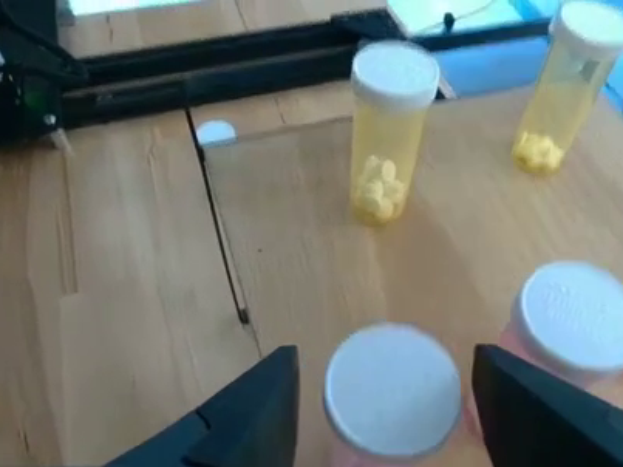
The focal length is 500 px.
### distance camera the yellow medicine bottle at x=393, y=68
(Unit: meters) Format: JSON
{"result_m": 0.152}

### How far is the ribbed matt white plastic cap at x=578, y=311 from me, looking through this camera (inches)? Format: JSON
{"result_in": 4.1}

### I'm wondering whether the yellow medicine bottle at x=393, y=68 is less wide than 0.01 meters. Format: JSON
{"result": false}

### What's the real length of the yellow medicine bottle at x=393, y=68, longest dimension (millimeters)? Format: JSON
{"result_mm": 64}

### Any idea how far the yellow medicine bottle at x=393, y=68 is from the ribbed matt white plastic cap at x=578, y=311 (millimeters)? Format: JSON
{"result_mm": 92}

